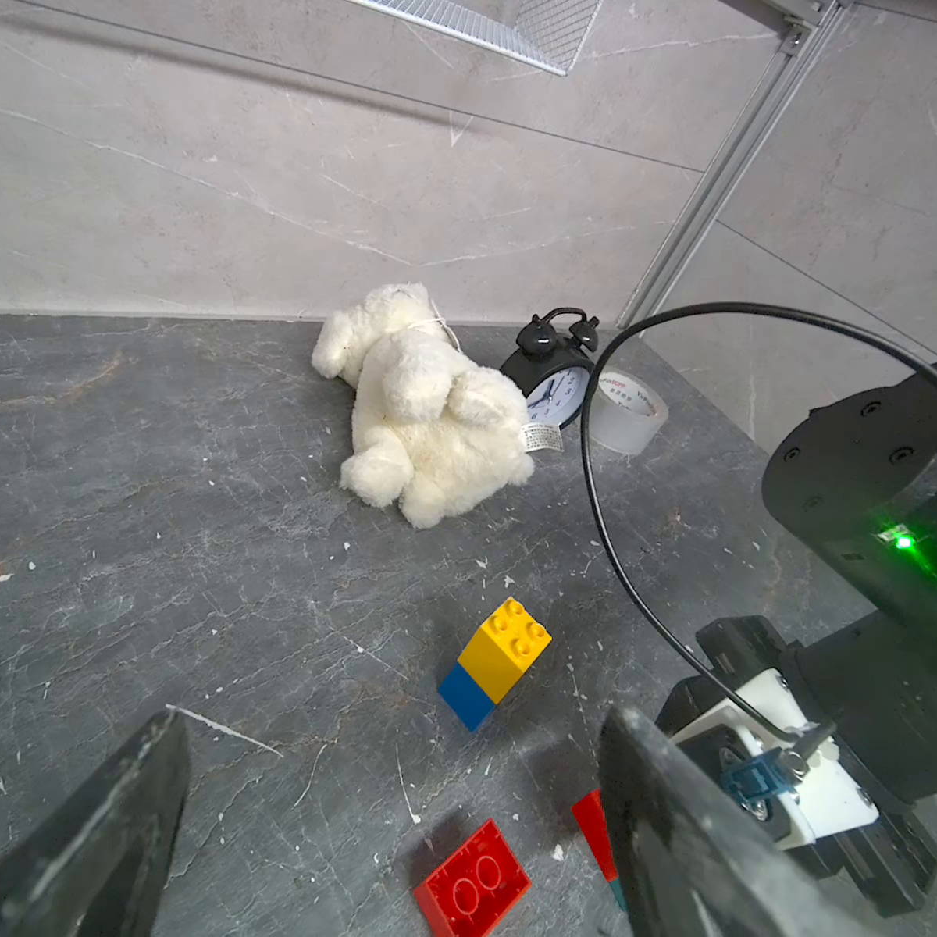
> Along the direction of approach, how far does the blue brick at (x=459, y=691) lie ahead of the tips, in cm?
17
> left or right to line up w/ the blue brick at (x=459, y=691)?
right
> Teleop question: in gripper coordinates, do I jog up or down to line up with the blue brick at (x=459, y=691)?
down
